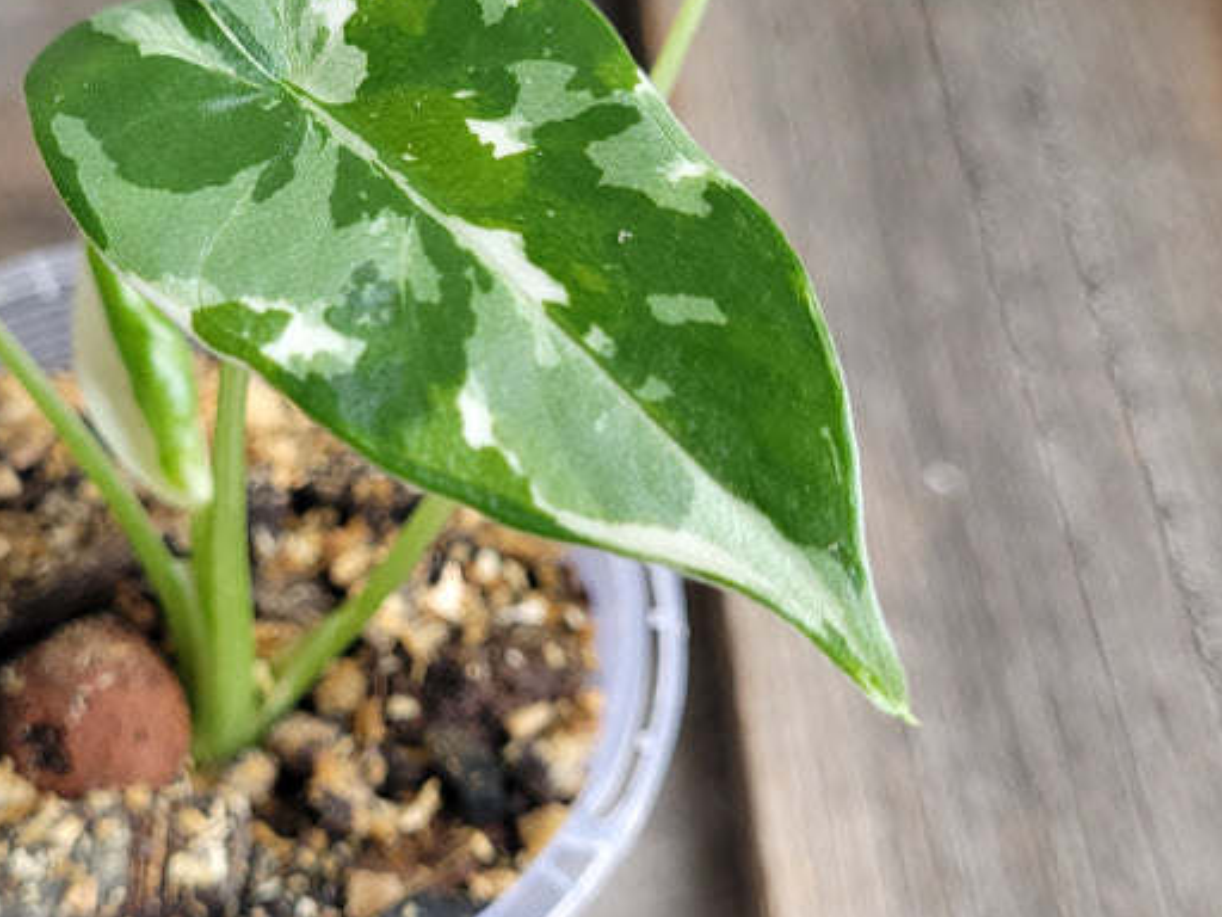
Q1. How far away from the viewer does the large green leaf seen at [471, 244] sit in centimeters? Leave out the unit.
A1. 26.2

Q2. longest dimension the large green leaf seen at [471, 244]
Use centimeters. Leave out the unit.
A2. 9.3

